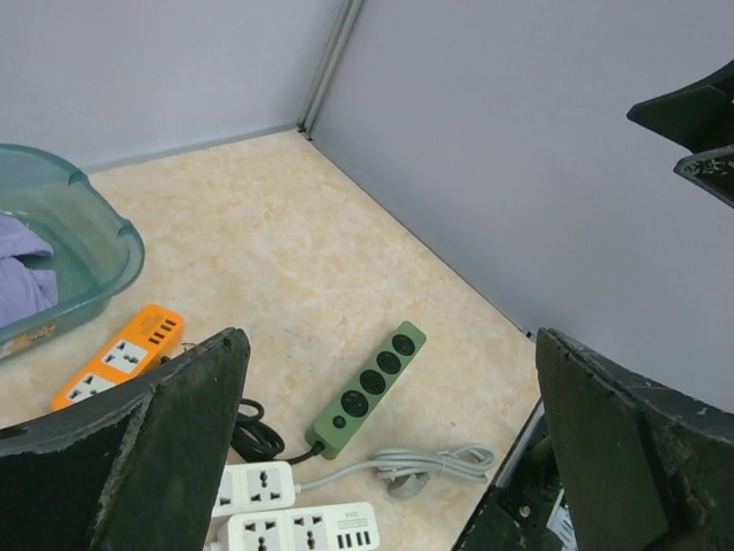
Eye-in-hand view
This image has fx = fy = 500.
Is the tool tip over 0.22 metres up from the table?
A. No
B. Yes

B

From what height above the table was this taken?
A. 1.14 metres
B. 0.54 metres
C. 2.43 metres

B

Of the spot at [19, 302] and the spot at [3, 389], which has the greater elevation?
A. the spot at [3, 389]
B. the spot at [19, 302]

B

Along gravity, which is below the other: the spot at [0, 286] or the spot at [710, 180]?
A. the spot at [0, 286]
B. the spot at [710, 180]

A

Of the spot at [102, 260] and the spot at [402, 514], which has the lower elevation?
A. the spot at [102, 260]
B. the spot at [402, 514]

B

